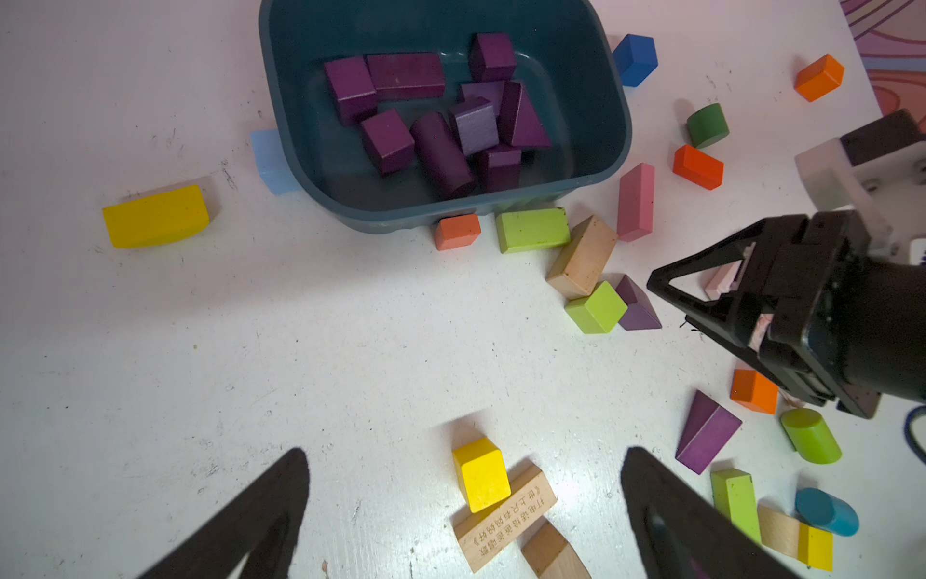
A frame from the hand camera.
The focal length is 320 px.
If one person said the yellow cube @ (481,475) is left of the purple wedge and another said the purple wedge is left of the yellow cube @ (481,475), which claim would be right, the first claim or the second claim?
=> The first claim
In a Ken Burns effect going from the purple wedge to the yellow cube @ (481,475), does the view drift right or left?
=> Left
